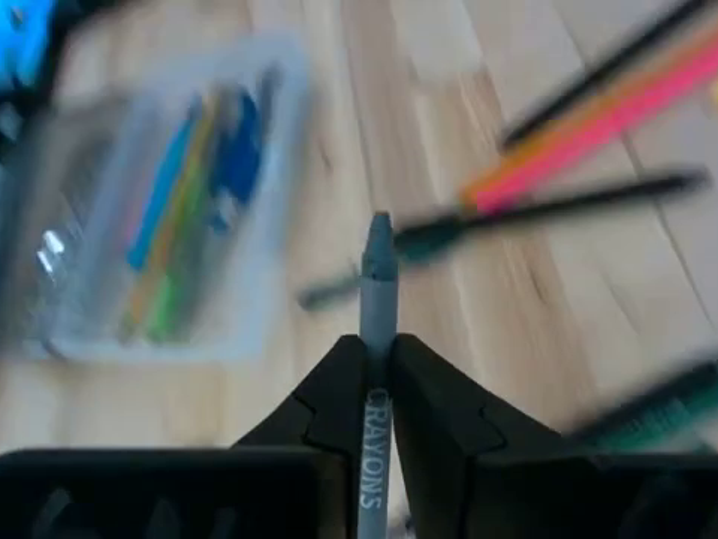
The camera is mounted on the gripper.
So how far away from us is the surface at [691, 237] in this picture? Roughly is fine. approximately 20 cm
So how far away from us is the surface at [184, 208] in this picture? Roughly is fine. approximately 31 cm
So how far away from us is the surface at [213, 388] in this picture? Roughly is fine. approximately 26 cm
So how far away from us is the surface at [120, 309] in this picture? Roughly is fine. approximately 30 cm
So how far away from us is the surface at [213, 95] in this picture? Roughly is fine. approximately 35 cm
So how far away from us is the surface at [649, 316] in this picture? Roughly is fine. approximately 19 cm
